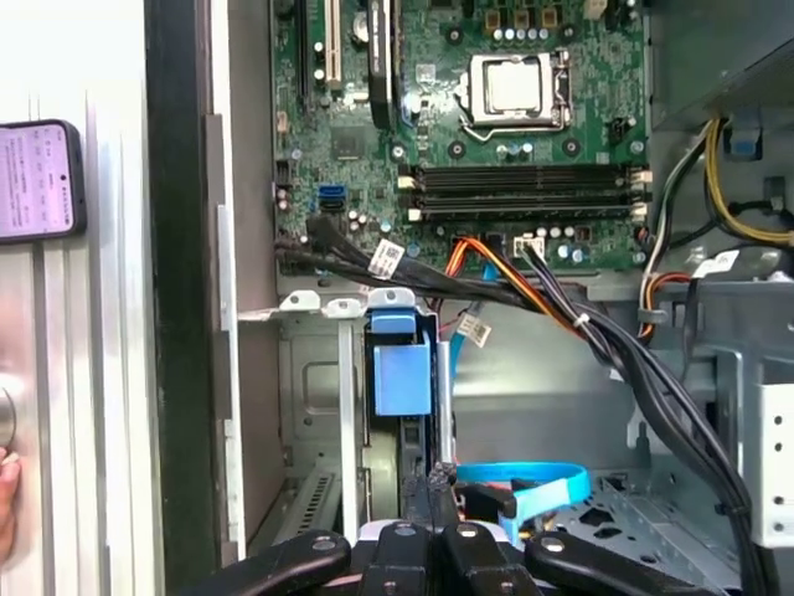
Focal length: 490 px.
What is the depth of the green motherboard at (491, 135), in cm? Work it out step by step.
Actual size: about 24.3 cm
Endpoints: (276, 135), (645, 135)
Apparent size = 645 - 276 = 369 px
Distance from the camera = focal length * actual size / apparent size = 490 * 24.3 / 369 = 32.3 cm
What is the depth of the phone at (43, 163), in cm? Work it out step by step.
Actual size: about 7.9 cm
Endpoints: (43, 121), (43, 239)
Apparent size = 239 - 121 = 118 px
Distance from the camera = focal length * actual size / apparent size = 490 * 7.9 / 118 = 32.8 cm
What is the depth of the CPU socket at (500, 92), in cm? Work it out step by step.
Actual size: about 7.4 cm
Endpoints: (455, 94), (568, 90)
Apparent size = sqrt((568 - 455)^2 + (94 - 90)^2) = 113 px
Distance from the camera = focal length * actual size / apparent size = 490 * 7.4 / 113 = 32.1 cm
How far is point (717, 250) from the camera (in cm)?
32.7
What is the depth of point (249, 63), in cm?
28.0
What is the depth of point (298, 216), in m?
0.32
